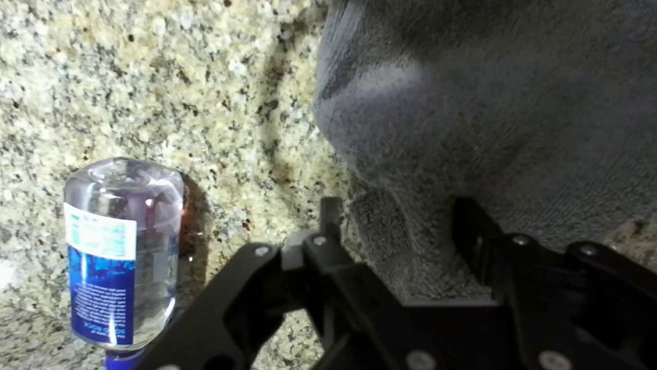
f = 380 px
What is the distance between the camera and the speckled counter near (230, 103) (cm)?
26.4 centimetres
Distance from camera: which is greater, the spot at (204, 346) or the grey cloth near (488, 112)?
The grey cloth near (488, 112)
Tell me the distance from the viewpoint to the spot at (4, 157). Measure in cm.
30.7 centimetres
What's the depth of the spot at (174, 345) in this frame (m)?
0.081 metres
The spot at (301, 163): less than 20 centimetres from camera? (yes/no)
No
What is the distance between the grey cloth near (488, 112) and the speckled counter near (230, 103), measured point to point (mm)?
173 millimetres
